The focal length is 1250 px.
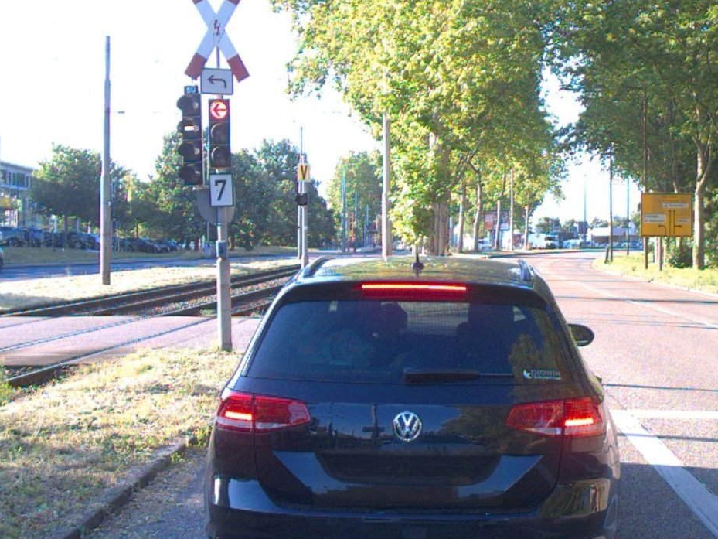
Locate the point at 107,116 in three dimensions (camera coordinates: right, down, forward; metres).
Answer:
(-8.53, -4.98, 43.34)

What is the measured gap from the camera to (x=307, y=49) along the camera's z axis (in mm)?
62113

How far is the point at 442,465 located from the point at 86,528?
8.19ft

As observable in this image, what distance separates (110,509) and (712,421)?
606cm

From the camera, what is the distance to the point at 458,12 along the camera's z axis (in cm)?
3439

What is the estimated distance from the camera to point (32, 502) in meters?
6.97

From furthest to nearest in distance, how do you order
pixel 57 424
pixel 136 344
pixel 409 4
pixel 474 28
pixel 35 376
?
pixel 409 4 → pixel 474 28 → pixel 136 344 → pixel 35 376 → pixel 57 424

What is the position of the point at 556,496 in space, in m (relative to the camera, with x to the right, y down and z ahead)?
(0.76, 0.83, 4.78)

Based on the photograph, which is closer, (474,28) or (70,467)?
(70,467)

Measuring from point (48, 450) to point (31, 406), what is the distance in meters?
2.66

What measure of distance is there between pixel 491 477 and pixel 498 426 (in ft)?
0.62

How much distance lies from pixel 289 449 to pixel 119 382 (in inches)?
323

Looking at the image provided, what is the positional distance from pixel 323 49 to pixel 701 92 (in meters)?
22.3

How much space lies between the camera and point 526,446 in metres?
4.75

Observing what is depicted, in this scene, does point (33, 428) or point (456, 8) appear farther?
point (456, 8)

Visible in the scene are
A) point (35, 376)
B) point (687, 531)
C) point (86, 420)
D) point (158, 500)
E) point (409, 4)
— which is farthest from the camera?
point (409, 4)

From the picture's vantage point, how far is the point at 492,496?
15.5 feet

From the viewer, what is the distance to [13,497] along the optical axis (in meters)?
7.02

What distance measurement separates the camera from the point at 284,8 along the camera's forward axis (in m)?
63.1

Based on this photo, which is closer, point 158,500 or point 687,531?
point 687,531

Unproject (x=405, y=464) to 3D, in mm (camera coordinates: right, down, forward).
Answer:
(177, 703, 4741)

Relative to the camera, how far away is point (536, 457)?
4.77 m

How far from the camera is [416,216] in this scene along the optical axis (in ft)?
134
